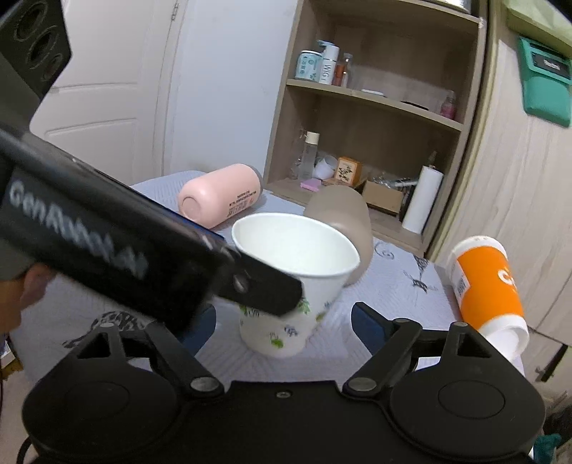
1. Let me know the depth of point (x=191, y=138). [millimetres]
1280 mm, roughly.
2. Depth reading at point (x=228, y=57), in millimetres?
I'd say 1003 mm.
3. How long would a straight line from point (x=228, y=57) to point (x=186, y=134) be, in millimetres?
~482 mm
